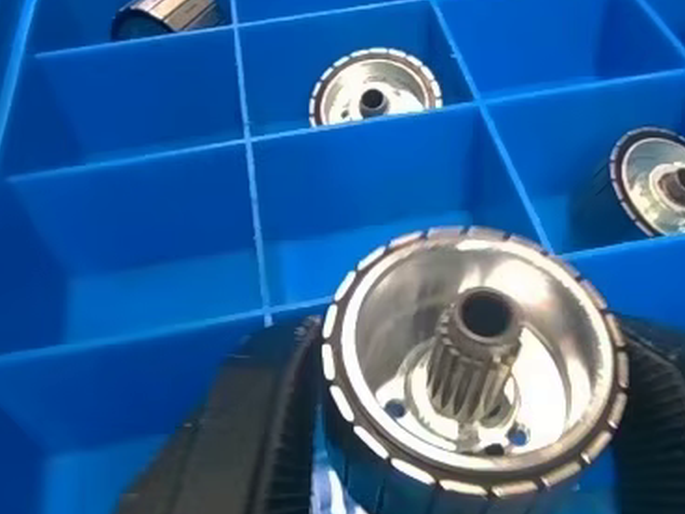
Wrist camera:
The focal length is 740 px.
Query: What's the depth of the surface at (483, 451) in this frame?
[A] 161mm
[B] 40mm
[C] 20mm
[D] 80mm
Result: [D] 80mm
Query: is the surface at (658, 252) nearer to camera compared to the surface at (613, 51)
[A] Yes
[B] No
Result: [A] Yes
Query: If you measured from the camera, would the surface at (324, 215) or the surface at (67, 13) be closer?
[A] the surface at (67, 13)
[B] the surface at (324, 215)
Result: [B] the surface at (324, 215)
